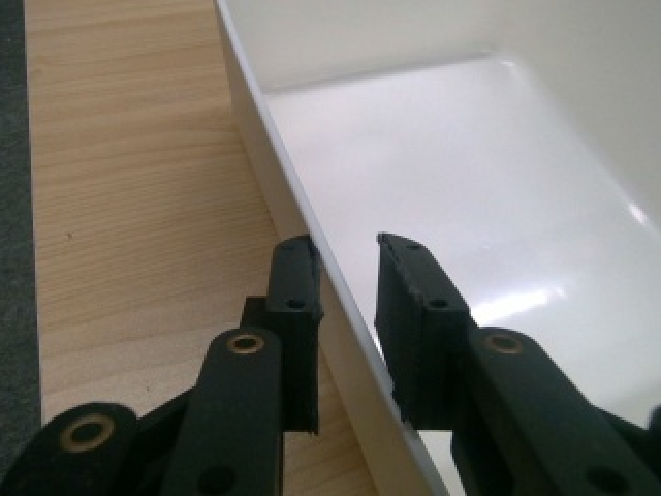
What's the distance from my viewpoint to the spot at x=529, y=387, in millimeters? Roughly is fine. 64
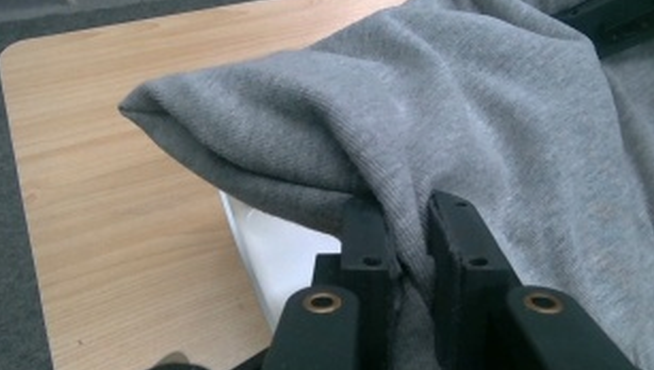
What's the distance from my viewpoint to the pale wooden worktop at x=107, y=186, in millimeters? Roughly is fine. 340
